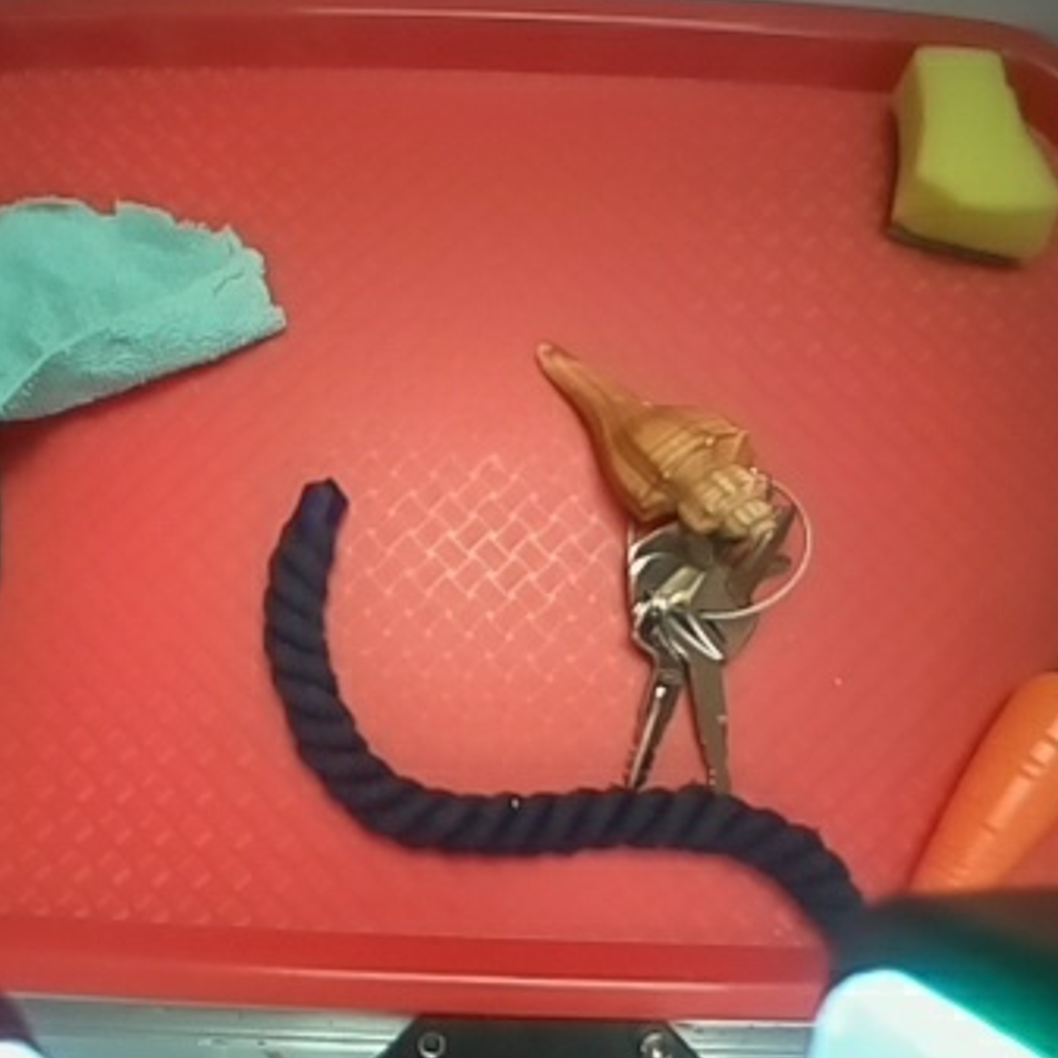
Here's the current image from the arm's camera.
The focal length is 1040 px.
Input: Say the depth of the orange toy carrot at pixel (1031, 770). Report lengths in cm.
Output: Approximately 28.0 centimeters.
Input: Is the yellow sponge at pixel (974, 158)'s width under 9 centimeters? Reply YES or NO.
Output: YES
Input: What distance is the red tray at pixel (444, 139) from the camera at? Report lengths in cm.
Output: It's about 31.2 centimeters away.
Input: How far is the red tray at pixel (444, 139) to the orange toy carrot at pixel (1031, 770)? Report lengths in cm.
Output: Best guess: 25.2 centimeters.
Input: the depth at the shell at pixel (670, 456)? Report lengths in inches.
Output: 10.6 inches or so.
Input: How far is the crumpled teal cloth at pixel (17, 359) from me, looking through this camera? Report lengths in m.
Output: 0.294 meters from the camera.
